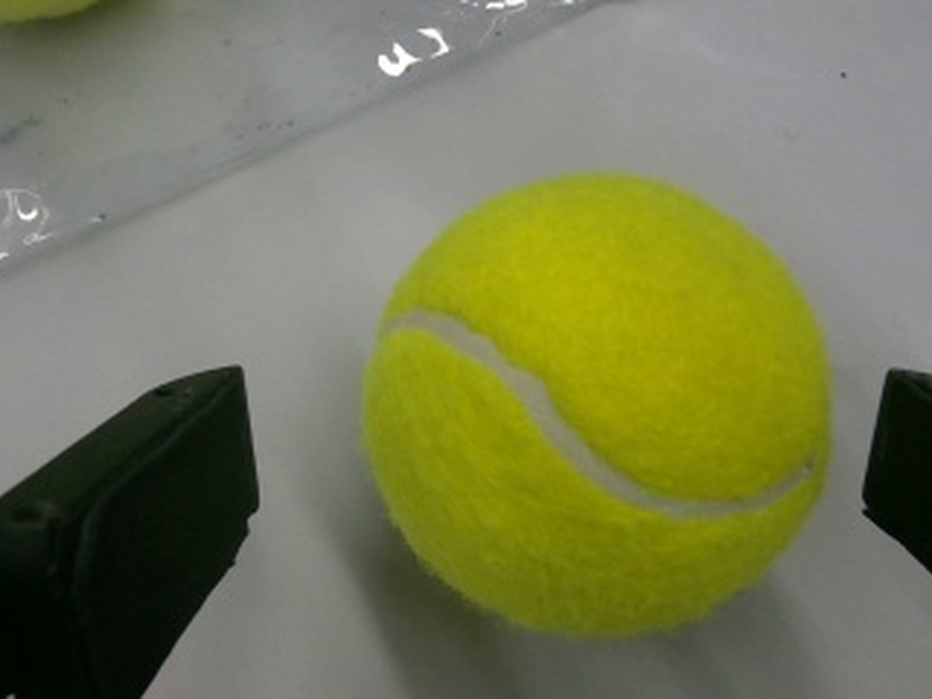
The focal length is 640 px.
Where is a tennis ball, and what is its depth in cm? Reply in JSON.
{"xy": [595, 400], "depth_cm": 6.6}
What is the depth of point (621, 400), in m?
0.066
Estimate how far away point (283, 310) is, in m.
0.136
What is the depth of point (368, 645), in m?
0.113
